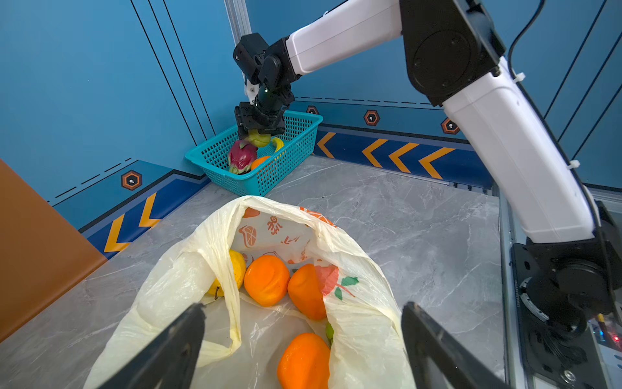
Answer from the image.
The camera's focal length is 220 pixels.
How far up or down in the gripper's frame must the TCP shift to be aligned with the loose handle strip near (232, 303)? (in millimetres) It's 119 millimetres down.
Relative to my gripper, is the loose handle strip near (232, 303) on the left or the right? It's left for the loose handle strip near (232, 303).
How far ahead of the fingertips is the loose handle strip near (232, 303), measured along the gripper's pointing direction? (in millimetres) 99 millimetres along the approach axis.
